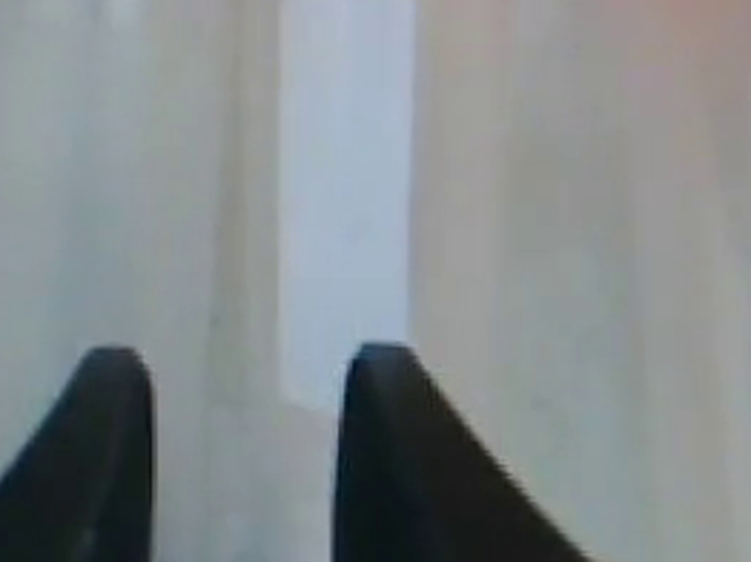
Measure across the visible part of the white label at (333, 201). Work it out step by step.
Physical size ≈ 1.6 cm
Edges: (280, 201), (412, 202)
Apparent size = √((412 - 280)² + (202 - 201)²) = 132 px
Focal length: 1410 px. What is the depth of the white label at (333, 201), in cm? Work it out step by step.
Depth = focal length × physical size / apparent size = 1410 × 1.6 / 132 = 17.1 cm
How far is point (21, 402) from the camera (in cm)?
17.5
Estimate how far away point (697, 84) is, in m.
0.17
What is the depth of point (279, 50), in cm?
16.7
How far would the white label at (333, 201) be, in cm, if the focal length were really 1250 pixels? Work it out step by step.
Depth = focal length × physical size / apparent size = 1250 × 1.6 / 132 = 15.2 cm
